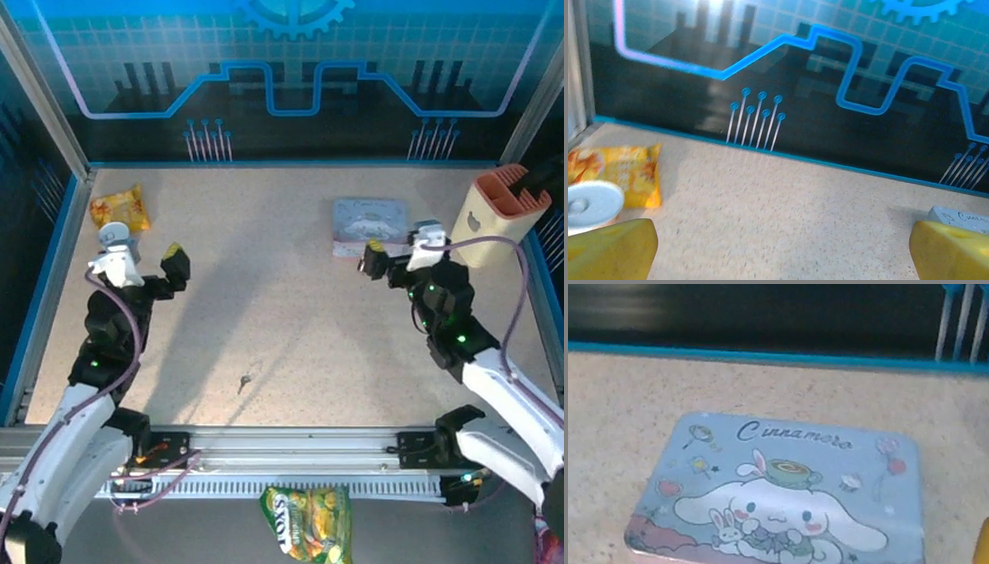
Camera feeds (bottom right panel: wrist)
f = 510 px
Prompt: quick check: the pale blue cartoon tin at pixel 785,520 left or right of the tool tip
Response: right

Prompt: distance camera the pale blue cartoon tin at pixel 785,520
Answer in cm. Number only.
Response: 30.7

